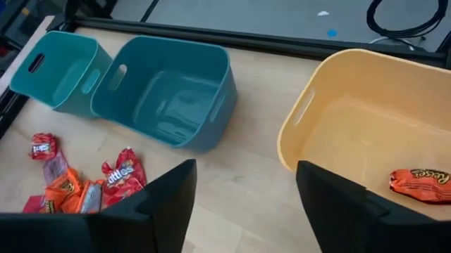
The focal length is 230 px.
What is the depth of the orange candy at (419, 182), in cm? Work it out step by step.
Actual span: about 3.0 cm
Edge pixels: (419, 169), (419, 201)
Span in the image = 201 - 169 = 32 px
Distance from the camera = focal length * actual span / span in the image = 230 * 3.0 / 32 = 21.6 cm
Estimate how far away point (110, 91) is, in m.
0.364
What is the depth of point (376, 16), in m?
1.192
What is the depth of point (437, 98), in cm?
21.8
